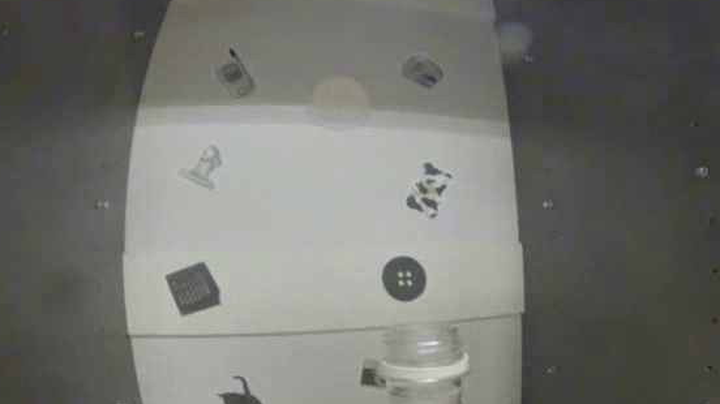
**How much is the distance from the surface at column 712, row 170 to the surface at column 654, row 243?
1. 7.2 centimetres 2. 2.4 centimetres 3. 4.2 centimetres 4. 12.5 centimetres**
1

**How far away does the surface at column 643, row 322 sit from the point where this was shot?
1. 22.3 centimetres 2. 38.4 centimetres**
1

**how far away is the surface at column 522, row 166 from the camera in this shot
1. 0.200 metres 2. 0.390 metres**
2

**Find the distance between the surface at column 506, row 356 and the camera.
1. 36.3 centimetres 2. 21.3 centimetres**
1

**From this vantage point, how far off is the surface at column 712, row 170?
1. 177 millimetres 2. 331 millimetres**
1

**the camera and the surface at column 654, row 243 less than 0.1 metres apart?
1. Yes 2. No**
2

